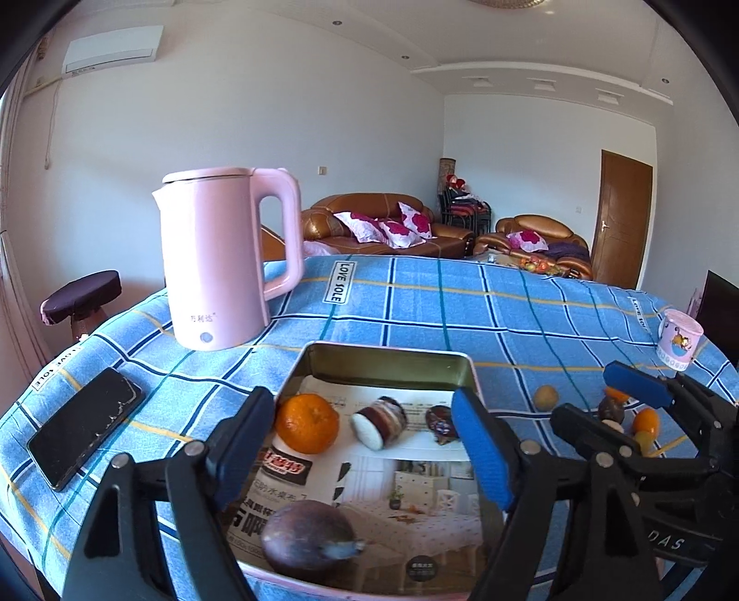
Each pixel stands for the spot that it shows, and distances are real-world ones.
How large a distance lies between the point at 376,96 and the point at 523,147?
7.466ft

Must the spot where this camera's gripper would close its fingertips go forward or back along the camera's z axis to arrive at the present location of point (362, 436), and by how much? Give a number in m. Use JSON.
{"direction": "forward", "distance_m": 0.065}

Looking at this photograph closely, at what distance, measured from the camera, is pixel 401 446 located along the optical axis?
0.202 meters

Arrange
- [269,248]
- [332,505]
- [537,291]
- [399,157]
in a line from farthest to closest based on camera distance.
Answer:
[399,157] → [269,248] → [537,291] → [332,505]

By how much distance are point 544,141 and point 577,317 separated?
4.224m

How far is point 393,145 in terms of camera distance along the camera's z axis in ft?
10.247

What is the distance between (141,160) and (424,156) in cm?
362.4

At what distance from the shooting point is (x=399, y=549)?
0.125m

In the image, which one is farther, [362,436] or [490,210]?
[490,210]

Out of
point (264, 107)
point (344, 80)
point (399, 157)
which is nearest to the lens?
point (264, 107)

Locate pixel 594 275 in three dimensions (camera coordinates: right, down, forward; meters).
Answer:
(3.349, -0.583, 3.017)

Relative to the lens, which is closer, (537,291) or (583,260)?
(537,291)

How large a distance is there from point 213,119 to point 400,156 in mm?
2444

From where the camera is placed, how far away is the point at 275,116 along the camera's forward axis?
195.2 centimetres

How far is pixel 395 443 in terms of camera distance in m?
0.204

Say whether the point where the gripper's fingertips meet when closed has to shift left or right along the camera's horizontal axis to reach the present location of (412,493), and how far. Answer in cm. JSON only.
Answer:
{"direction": "right", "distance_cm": 3.5}

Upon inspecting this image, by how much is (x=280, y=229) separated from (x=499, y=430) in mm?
2596

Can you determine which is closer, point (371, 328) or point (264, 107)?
point (371, 328)

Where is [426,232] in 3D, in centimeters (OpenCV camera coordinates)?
(72.4, -93.5, 300.1)

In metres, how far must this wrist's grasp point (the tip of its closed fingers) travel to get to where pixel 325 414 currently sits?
0.072

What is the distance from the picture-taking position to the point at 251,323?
340 mm

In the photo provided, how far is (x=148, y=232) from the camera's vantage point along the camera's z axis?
5.085 feet

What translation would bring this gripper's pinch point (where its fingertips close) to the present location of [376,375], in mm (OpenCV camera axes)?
(15, 22, 136)

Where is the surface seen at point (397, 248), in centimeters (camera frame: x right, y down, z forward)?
(30.9, -58.5, 238.5)

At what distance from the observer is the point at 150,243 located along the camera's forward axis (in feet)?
5.215

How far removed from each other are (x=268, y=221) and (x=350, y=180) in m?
1.086

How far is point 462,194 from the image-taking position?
3.599 metres
